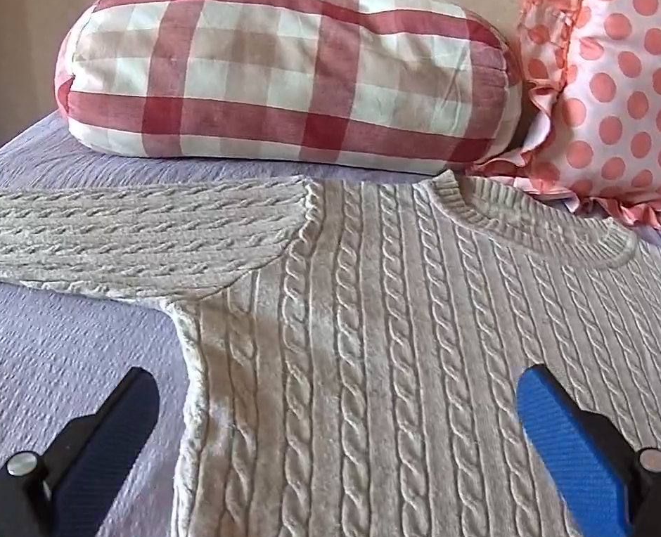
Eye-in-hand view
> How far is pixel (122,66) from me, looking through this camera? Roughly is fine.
Roughly 29 centimeters from the viewpoint.
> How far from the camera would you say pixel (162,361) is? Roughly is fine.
It's roughly 21 centimeters from the lens.
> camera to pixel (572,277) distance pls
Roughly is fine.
Depth: 30 centimeters.
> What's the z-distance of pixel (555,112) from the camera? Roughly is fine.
About 36 centimeters.
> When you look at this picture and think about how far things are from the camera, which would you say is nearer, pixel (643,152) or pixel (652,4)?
That's pixel (652,4).
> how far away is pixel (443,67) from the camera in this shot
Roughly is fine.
Depth: 32 centimeters.
